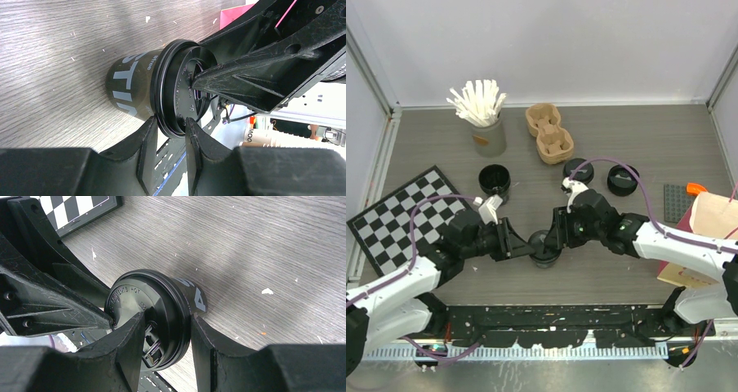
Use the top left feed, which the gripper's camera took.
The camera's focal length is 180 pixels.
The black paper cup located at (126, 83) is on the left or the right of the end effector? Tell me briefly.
It's left for the black paper cup located at (126, 83).
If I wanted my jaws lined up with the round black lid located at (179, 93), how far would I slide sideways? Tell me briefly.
0.8 centimeters to the right, approximately.
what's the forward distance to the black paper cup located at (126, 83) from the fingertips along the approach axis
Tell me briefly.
Approximately 3.2 centimeters.
